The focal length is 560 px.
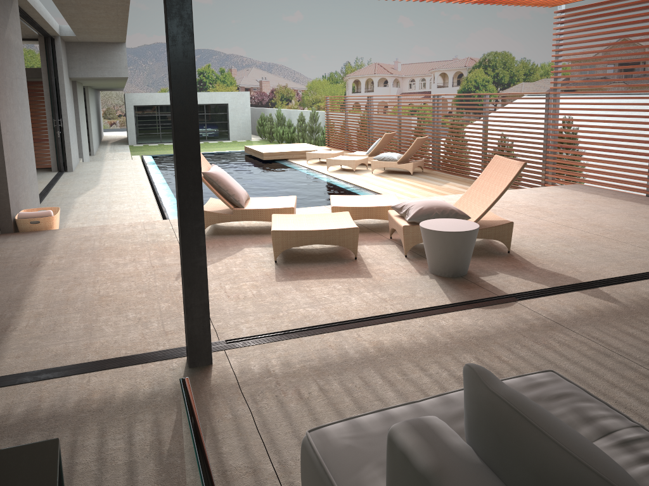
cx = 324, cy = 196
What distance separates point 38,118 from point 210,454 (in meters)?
17.7

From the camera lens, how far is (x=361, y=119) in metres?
16.6

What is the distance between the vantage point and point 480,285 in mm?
4244

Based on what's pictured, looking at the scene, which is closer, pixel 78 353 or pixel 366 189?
pixel 78 353

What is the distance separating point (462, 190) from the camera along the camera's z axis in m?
10.2

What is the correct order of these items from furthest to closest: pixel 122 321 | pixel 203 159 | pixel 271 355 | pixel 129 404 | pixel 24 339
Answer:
pixel 203 159 > pixel 122 321 > pixel 24 339 > pixel 271 355 > pixel 129 404

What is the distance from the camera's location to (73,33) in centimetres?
1344

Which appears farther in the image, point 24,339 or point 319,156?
point 319,156

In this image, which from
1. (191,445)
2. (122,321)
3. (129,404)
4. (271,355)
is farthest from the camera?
(122,321)

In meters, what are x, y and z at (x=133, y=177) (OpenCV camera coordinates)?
(-4.33, -0.42, 12.70)

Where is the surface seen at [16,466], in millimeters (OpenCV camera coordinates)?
(-387, 340, 705)

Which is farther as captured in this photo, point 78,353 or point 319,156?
point 319,156

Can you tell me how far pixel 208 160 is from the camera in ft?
52.4

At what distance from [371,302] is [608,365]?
1538mm

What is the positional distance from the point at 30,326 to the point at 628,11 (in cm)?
811

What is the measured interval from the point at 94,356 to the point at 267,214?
9.46 ft

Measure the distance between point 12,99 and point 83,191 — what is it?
428 cm

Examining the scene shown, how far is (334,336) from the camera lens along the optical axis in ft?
11.0

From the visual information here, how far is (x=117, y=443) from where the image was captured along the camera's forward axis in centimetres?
234

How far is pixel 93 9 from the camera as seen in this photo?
9601 mm

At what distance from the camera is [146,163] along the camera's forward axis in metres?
15.5

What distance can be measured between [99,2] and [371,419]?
8.91 metres

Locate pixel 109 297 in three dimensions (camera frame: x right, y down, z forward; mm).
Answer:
(-1587, 751, 4130)
